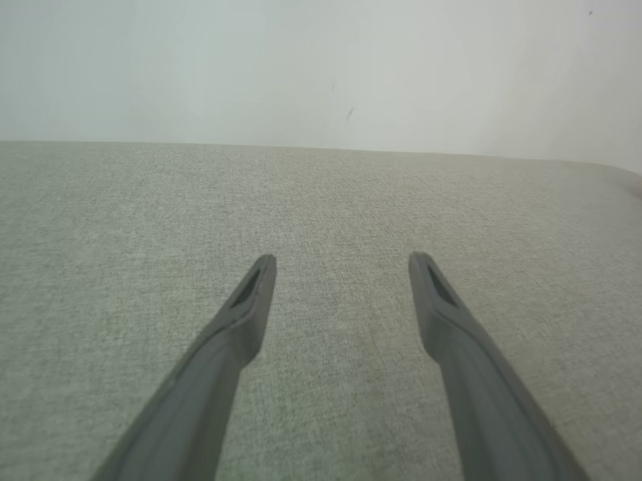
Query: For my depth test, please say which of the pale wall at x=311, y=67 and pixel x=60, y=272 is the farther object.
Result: the pale wall at x=311, y=67
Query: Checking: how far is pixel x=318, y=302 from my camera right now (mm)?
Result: 146 mm
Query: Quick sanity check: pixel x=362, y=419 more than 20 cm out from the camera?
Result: no
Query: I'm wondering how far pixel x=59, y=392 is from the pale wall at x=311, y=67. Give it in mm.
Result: 462 mm
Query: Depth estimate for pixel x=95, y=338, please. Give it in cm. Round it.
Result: 12 cm
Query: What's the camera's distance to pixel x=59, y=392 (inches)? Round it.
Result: 4 in
